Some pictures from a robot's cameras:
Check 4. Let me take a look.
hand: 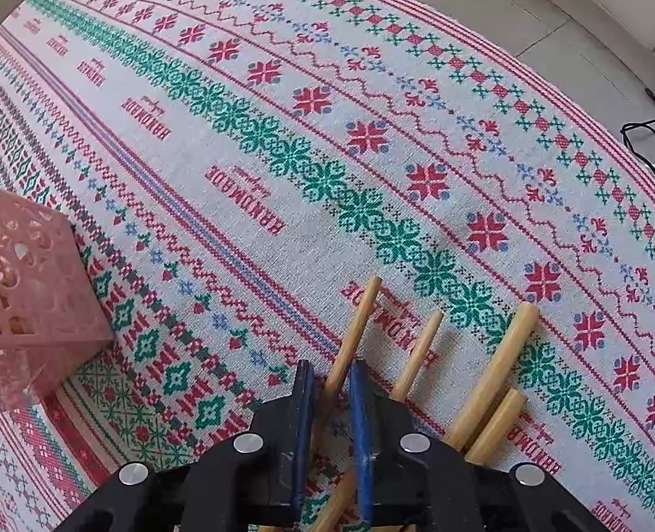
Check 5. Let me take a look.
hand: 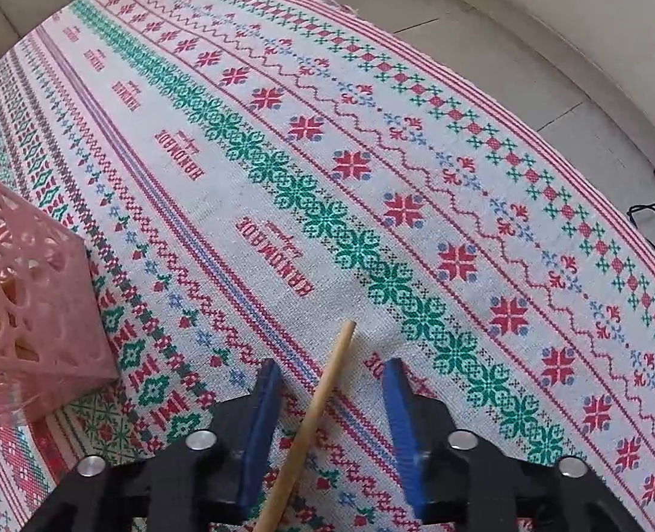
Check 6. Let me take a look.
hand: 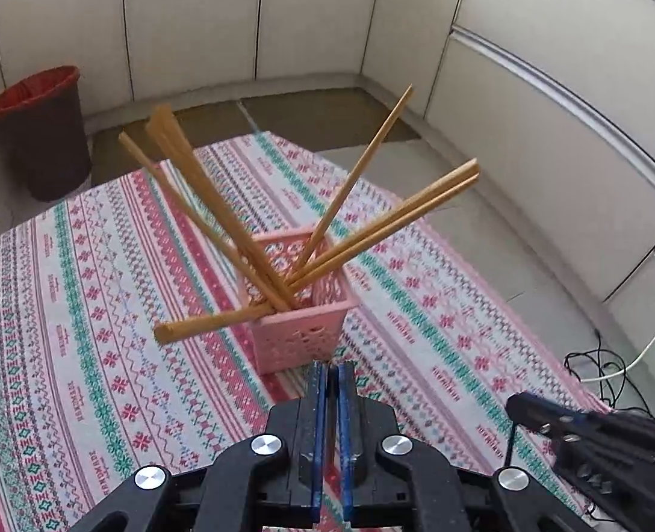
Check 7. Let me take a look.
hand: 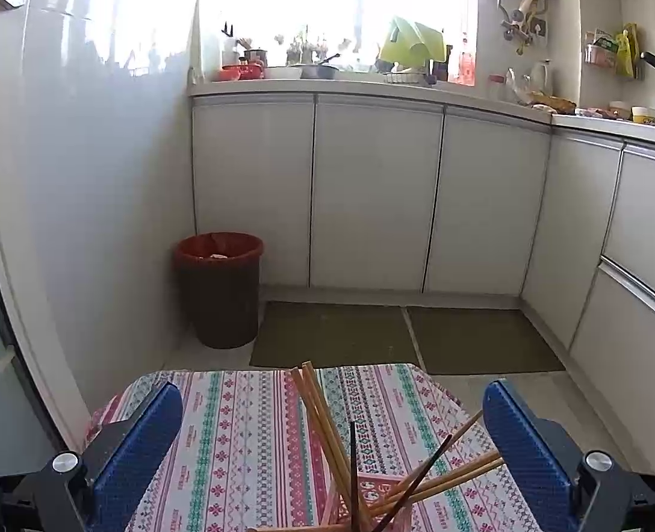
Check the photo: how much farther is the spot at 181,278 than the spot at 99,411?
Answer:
Depth difference is 0.557 meters.
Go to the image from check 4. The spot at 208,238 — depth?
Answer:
Close to 0.130 meters.
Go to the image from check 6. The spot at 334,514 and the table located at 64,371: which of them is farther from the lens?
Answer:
Farther: the table located at 64,371
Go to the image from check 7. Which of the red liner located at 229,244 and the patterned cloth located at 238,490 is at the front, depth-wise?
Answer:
It's the patterned cloth.
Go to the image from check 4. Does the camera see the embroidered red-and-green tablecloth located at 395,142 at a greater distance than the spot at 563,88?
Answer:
No
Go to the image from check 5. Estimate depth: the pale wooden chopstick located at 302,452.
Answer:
Roughly 0.106 meters from the viewpoint.
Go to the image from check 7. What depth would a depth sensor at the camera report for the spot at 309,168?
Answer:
That's 1.100 meters.
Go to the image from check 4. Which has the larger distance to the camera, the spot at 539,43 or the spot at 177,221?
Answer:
The spot at 539,43.
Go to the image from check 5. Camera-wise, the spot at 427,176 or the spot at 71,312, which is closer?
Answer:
The spot at 71,312.
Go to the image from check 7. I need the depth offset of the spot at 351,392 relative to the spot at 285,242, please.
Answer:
That's about -0.665 meters.
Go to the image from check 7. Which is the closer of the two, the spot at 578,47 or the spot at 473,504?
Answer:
The closer one is the spot at 473,504.
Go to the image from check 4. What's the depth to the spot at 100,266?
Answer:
Depth: 0.133 meters.
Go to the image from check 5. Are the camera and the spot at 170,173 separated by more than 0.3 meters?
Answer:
No
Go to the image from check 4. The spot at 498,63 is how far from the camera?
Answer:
Around 0.133 meters.
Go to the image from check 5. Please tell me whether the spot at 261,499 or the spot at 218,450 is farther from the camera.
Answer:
That would be the spot at 261,499.
